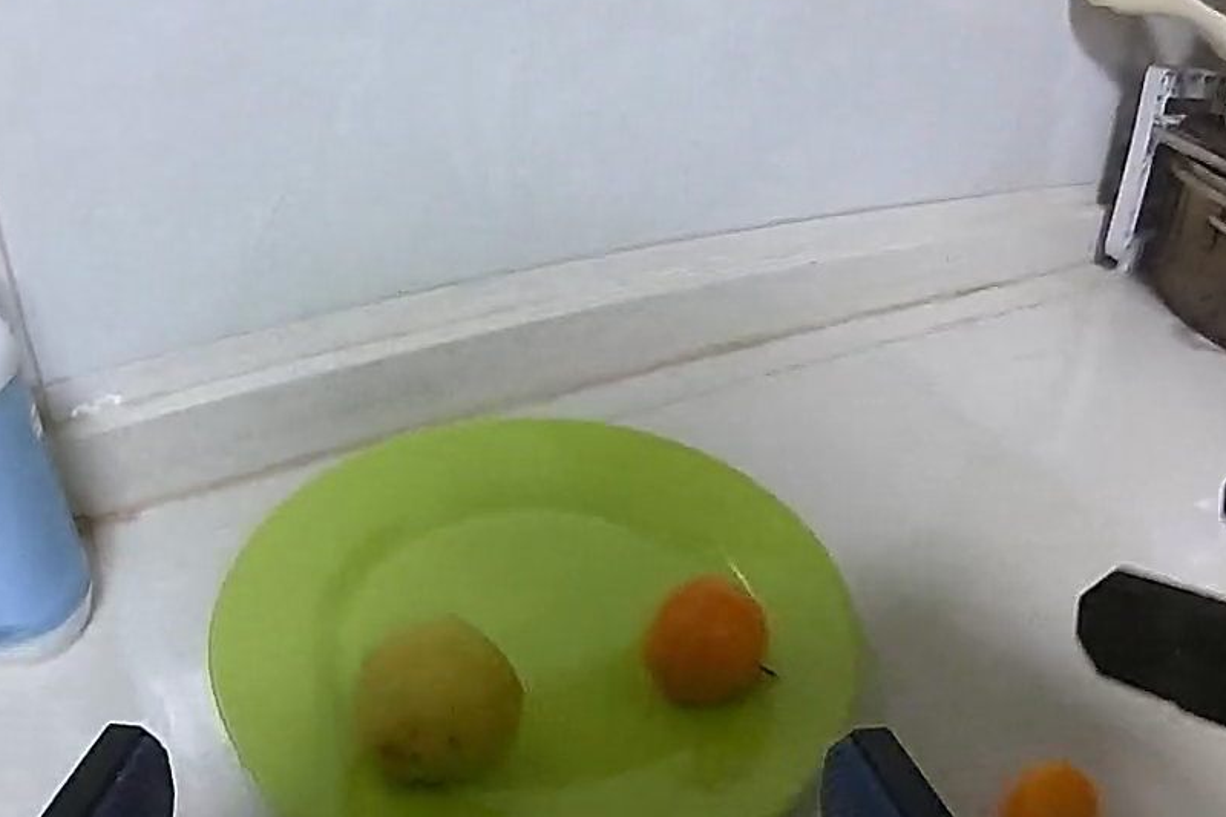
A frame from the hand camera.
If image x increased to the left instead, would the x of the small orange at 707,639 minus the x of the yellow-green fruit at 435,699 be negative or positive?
negative
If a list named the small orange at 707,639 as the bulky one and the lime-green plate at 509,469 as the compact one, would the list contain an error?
yes
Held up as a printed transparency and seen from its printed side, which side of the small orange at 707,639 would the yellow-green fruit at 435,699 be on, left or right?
left
